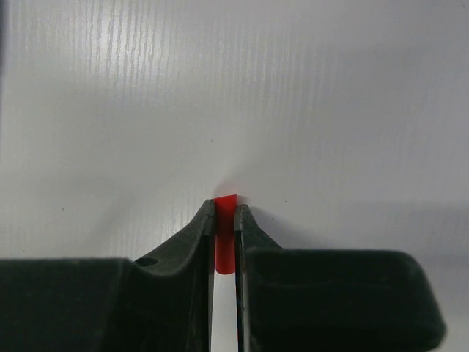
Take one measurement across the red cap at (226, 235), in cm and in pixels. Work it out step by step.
True size ~ 4.0 cm
Opposite edges: (226, 196), (227, 273)
Apparent size = sqrt((227 - 226)**2 + (273 - 196)**2) = 77 px
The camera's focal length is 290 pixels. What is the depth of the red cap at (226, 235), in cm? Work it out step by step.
Distance from the camera = focal length * true size / apparent size = 290 * 4.0 / 77 = 15.1 cm
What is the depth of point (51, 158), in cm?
16.1
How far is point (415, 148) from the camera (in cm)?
13.8
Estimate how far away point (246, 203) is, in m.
0.151
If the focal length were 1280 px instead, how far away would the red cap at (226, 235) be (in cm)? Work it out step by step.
Distance from the camera = focal length * true size / apparent size = 1280 * 4.0 / 77 = 66.5 cm
